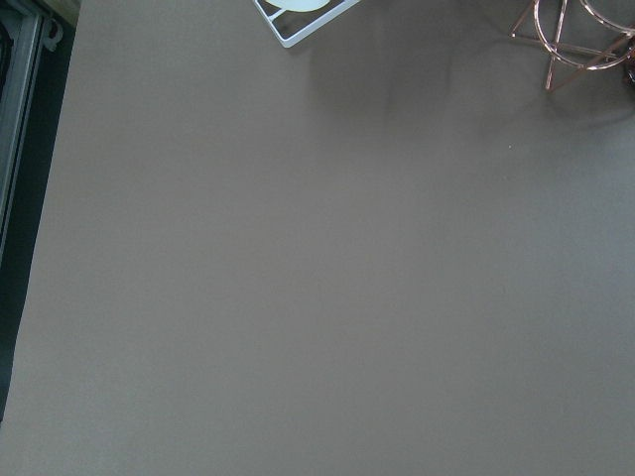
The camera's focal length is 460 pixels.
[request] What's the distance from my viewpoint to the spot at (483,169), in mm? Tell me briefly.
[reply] The spot at (483,169) has a depth from the camera of 408 mm.
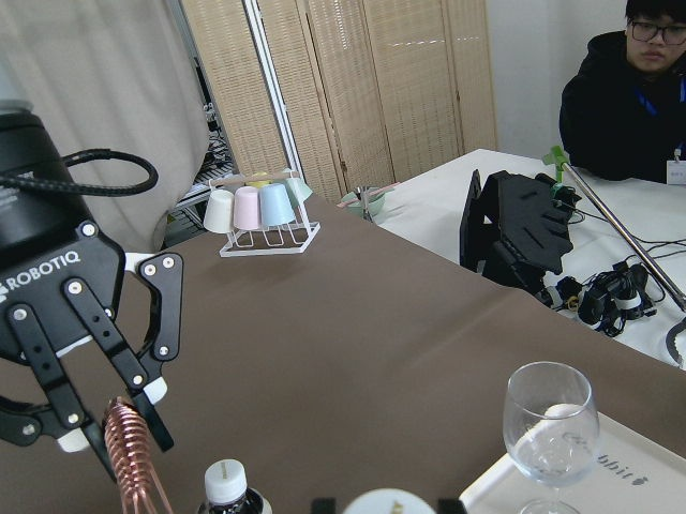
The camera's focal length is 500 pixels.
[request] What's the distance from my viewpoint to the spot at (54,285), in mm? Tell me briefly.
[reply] The spot at (54,285) has a depth from the camera of 242 mm.
